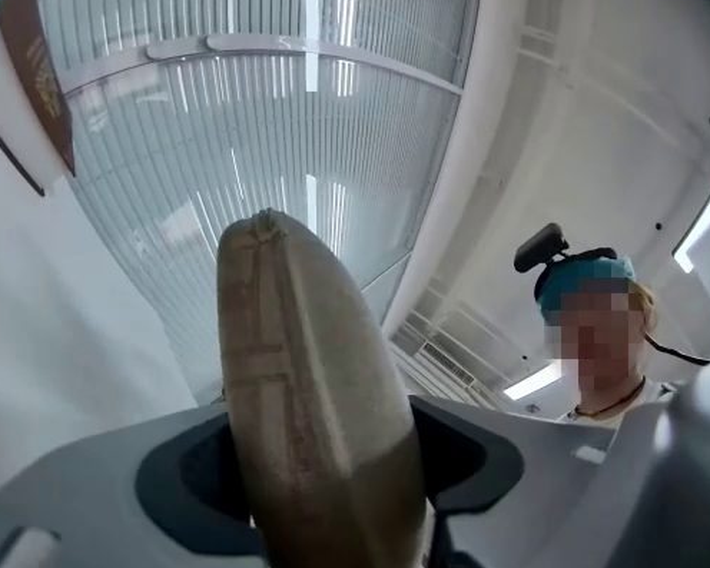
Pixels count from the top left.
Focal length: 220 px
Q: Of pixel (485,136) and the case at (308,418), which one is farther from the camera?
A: Pixel (485,136), by depth.
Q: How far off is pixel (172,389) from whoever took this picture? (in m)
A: Depth: 0.256 m.
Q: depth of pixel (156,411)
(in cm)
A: I'd say 17.5 cm.
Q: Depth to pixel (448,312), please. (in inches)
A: 121.0 in from the camera.
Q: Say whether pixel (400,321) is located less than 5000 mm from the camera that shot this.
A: yes
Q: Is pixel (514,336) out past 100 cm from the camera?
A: yes
